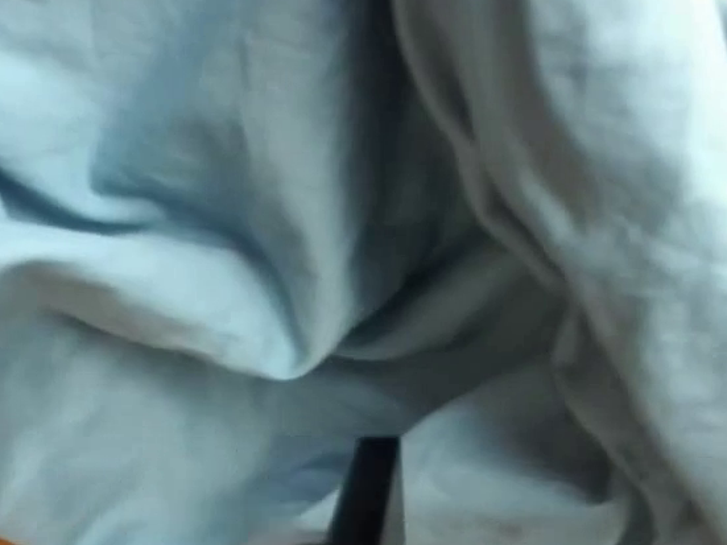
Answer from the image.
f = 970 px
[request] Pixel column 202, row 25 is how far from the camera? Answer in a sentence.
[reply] Looking through the camera, pixel column 202, row 25 is about 8.8 inches away.
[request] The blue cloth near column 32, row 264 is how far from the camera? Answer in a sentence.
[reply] Looking through the camera, the blue cloth near column 32, row 264 is about 8.6 inches away.
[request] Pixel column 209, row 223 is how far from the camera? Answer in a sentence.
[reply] Looking through the camera, pixel column 209, row 223 is about 9.7 inches away.
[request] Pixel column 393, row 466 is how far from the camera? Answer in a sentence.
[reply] Looking through the camera, pixel column 393, row 466 is about 5.7 inches away.
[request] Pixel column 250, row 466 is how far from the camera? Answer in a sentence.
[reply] Looking through the camera, pixel column 250, row 466 is about 10.8 inches away.
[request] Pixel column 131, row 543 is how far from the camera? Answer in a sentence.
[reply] Looking through the camera, pixel column 131, row 543 is about 10.8 inches away.
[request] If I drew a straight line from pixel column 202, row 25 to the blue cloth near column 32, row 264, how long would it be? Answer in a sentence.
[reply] Measured in 3D, the distance from pixel column 202, row 25 to the blue cloth near column 32, row 264 is 2.5 inches.
